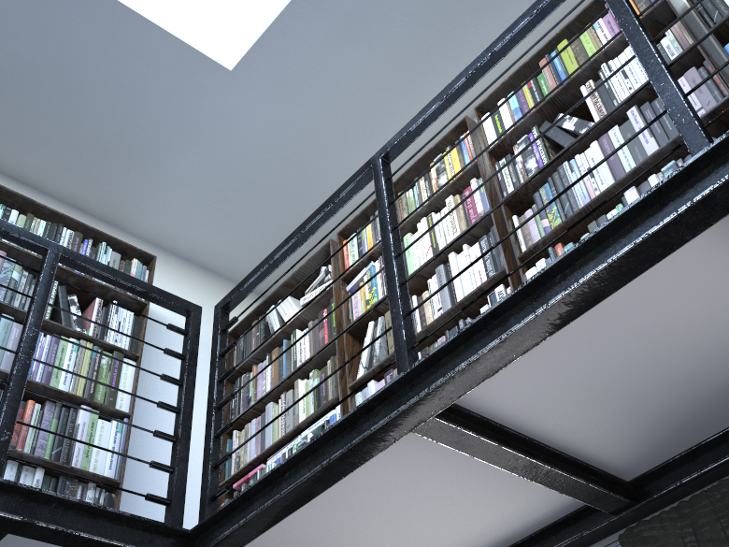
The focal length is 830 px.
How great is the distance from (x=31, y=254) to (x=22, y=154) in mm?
699

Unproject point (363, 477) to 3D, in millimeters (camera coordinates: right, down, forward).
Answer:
(-3, 538, 2229)

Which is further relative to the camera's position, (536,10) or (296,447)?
(296,447)

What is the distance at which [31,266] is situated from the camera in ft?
11.3

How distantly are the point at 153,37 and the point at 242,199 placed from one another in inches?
38.5

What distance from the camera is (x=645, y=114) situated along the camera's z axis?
263 cm

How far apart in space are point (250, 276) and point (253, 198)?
4.58ft

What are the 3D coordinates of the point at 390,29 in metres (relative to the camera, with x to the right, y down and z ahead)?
(0.11, -1.05, 3.51)

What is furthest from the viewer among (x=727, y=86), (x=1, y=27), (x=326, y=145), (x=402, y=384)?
(x=326, y=145)

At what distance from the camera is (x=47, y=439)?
10.0 feet

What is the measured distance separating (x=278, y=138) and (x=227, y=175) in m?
0.34

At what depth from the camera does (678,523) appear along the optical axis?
218 cm

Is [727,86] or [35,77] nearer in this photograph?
[727,86]

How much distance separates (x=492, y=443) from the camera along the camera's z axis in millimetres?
2030

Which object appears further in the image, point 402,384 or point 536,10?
point 536,10

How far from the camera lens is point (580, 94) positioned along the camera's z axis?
3.01m

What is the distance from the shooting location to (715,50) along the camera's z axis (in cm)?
277

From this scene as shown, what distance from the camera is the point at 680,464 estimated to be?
2.29 m

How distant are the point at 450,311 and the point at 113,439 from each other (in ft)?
4.47

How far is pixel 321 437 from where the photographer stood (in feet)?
6.82

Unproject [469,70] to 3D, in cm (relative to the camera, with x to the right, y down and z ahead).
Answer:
(29, -57, 227)

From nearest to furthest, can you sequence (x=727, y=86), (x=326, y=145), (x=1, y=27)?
(x=727, y=86)
(x=1, y=27)
(x=326, y=145)

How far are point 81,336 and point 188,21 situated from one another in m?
1.42
